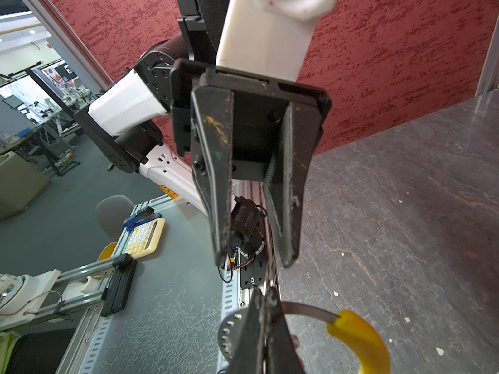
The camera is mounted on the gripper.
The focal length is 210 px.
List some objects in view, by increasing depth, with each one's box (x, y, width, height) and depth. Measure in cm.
1. yellow calculator: [124, 218, 41, 41], 69.5 cm
2. blue stapler: [122, 206, 40, 26], 76.2 cm
3. gray chair: [95, 195, 40, 47], 101.9 cm

